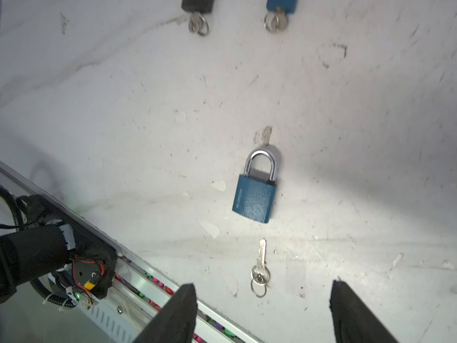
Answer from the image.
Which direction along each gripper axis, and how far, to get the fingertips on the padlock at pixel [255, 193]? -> left: 0.003 m / down: 0.021 m / forward: 0.107 m
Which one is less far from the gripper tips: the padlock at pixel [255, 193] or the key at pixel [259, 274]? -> padlock
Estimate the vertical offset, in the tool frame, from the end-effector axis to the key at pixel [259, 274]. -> down: 0.098 m
